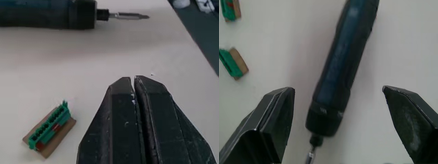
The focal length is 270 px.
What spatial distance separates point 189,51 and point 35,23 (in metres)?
0.178

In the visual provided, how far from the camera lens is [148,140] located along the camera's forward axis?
6.6 centimetres

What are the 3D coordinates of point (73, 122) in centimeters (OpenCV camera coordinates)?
(-3.1, 3.5, 24.1)

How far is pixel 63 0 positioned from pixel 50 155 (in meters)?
0.166

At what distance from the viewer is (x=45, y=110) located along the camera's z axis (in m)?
0.250

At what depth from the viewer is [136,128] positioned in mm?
67

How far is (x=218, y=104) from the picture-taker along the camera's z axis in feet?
0.864

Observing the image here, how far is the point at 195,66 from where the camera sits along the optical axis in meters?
0.294

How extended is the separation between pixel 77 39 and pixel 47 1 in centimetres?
5.3

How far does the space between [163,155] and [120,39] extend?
0.860ft

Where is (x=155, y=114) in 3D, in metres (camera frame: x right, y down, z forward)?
(0.012, 0.008, 0.070)

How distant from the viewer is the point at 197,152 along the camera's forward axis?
64 mm

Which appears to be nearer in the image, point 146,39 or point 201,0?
point 146,39

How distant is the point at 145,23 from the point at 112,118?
28.4 centimetres

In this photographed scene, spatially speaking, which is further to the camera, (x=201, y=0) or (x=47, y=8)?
(x=201, y=0)

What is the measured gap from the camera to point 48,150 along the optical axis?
224 mm

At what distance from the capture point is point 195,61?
0.299 meters

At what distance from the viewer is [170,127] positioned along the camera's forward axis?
0.068 metres

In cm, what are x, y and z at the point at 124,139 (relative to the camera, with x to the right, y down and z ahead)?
(0.4, 1.3, 6.4)
